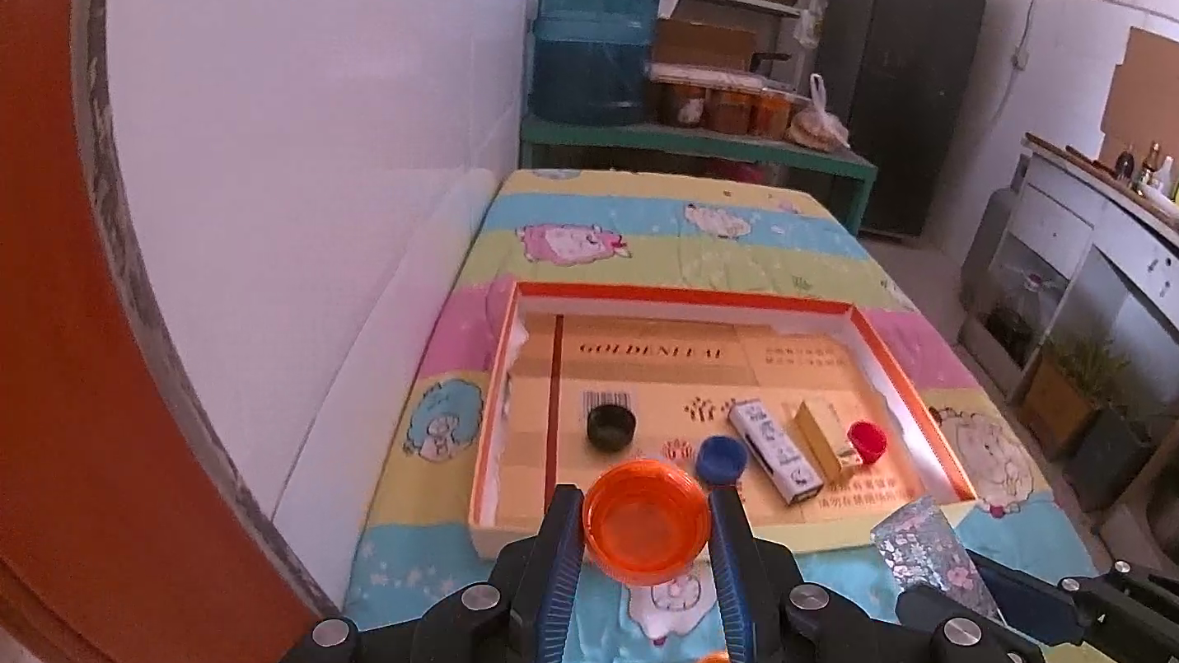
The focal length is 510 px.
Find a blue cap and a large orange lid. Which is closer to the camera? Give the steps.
Blue cap: pixel (720, 459), depth ≈ 30.4 cm
Large orange lid: pixel (647, 522), depth ≈ 12.2 cm
Depths: 12.2 < 30.4
Answer: large orange lid
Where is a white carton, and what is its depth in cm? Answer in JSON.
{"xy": [777, 451], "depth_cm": 31.0}
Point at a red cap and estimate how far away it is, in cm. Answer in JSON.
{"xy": [867, 439], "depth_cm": 33.5}
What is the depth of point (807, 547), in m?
0.263
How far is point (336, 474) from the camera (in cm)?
21.9
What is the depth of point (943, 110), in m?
1.771
